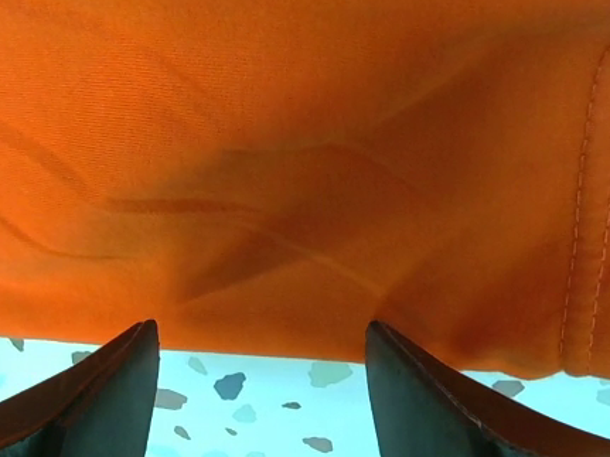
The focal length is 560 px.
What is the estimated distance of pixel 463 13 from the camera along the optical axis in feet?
0.346

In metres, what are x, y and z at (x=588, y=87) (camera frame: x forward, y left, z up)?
(0.112, -0.054, 0.027)

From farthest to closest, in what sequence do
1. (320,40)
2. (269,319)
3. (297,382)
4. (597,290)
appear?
(297,382), (269,319), (597,290), (320,40)

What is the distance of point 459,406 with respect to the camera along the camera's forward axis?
0.088 metres

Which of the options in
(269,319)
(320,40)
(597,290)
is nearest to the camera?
(320,40)

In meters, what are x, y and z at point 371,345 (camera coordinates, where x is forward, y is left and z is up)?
(0.143, -0.017, -0.030)

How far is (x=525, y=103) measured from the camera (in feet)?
0.380

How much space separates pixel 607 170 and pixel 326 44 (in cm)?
6.4

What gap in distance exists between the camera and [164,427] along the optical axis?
20.1cm

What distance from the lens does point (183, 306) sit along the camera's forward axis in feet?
0.511

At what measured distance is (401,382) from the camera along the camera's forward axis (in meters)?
0.111

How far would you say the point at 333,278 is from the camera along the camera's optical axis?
145mm

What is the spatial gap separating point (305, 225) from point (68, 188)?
0.058 meters

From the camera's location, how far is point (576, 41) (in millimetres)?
108

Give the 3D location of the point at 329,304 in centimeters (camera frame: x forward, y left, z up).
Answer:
(14.9, -0.6, -2.1)

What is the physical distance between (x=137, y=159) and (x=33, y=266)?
5.5 centimetres

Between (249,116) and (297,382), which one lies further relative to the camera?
(297,382)

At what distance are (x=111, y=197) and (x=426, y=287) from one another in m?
0.081

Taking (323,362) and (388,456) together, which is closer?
(388,456)

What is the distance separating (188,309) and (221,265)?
0.79 inches

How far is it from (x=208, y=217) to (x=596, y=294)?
94 mm

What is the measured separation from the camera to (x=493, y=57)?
4.38 inches
